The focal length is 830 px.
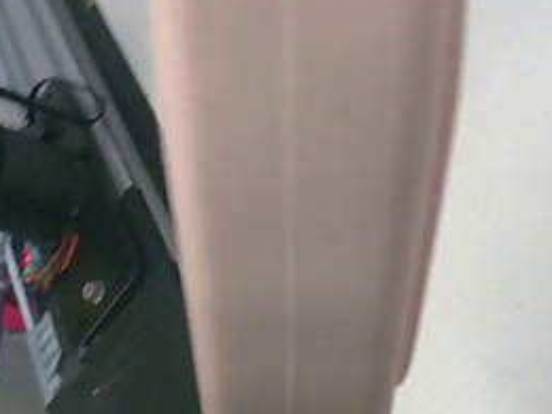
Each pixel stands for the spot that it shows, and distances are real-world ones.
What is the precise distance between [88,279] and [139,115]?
106 millimetres

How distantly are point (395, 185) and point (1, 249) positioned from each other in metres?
0.582

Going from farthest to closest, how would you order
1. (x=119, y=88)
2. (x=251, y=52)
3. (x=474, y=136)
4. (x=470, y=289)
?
1. (x=119, y=88)
2. (x=474, y=136)
3. (x=470, y=289)
4. (x=251, y=52)

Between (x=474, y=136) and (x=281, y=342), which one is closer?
(x=281, y=342)

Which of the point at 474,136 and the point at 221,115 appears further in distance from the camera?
the point at 474,136

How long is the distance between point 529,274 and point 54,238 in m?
0.315

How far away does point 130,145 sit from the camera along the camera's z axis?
0.521m

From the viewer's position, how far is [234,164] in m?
0.055

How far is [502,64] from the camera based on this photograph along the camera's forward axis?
340 millimetres

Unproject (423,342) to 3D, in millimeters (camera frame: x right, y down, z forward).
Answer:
(59, 54, 326)

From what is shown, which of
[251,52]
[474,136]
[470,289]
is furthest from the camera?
[474,136]

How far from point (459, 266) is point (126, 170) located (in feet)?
0.824

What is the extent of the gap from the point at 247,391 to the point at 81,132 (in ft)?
1.643

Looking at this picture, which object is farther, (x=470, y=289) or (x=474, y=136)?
(x=474, y=136)

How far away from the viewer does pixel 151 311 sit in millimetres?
451

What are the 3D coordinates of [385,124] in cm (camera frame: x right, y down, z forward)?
(0.7, -0.5, 5.3)

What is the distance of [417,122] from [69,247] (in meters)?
0.480

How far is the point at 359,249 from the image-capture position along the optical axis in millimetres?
57

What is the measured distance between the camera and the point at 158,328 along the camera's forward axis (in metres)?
0.443

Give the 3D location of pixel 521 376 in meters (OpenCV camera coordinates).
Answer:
(0.089, 0.061, 0.291)

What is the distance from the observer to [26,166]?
0.488 metres

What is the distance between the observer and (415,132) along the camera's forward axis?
54 mm

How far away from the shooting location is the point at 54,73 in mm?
611
